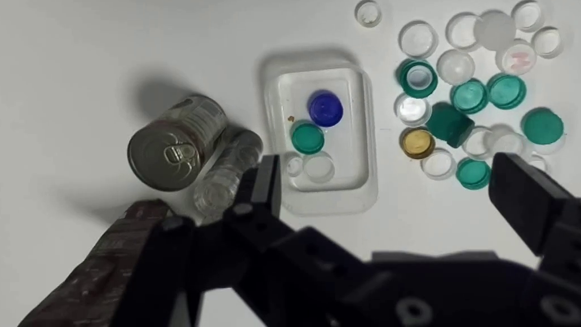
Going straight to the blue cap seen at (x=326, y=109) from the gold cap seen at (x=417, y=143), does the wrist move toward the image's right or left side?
Left
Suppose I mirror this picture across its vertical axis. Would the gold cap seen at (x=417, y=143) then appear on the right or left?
Left
